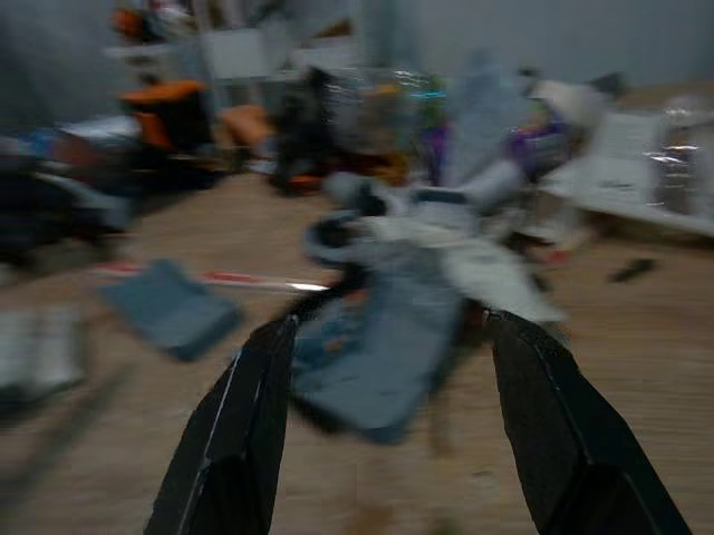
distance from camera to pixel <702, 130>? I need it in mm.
The depth is 311 millimeters.
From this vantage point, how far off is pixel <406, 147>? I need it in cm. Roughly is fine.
Roughly 34 centimeters.
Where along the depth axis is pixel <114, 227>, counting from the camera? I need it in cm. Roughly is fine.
It's 36 centimeters away.
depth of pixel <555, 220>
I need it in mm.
About 273 millimeters from the camera.
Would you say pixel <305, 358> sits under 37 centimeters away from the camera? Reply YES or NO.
YES
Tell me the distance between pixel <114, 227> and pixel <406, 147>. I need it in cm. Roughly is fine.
Somewhere around 24 centimeters.
